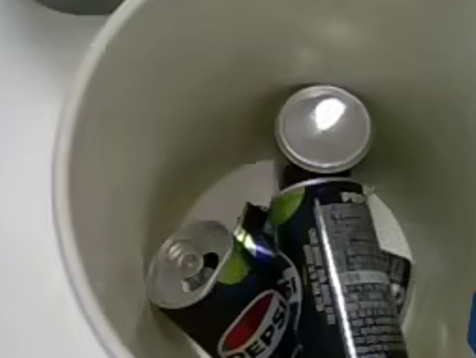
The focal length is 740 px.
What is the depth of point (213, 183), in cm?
47.9
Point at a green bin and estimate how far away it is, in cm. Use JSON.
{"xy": [123, 66], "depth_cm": 30.9}
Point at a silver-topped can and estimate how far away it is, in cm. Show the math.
Pixel: (320, 129)
Endpoints: (275, 130), (371, 130)
Apparent span = 371 - 275 = 96 px
True span ≈ 5.0 cm
Depth = focal length × true span / apparent span = 740 × 5.0 / 96 = 38.5 cm
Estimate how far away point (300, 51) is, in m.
0.39
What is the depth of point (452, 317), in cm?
40.5
